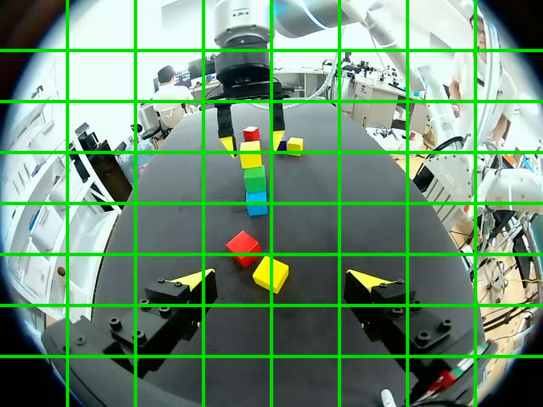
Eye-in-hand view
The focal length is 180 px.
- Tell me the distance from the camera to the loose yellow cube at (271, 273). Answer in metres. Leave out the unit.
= 0.192
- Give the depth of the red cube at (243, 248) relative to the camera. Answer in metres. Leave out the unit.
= 0.214
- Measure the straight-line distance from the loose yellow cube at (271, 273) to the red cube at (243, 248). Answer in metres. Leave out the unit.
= 0.049
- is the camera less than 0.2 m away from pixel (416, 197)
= No.
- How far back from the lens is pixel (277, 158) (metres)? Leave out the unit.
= 0.389
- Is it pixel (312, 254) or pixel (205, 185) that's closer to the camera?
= pixel (312, 254)
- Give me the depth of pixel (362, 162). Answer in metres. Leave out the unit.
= 0.375
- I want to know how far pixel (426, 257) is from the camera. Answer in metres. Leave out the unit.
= 0.210
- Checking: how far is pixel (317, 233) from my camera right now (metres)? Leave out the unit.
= 0.257
